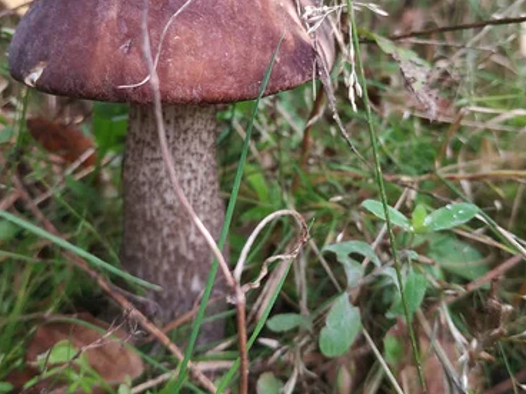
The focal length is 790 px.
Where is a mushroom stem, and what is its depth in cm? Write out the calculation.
Location: (162, 210)
Opposite edges: (167, 321), (170, 104)
Span in pixels = sqrt((170 - 167)^2 + (321 - 104)^2) = 217 px
Real span ≈ 7.7 cm
Depth = focal length * real span / span in pixels = 790 * 7.7 / 217 = 28.0 cm
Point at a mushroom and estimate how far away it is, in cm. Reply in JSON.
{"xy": [187, 59], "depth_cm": 20.8}
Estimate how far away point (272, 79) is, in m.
0.22
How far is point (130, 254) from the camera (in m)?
0.28
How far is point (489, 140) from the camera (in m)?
0.33
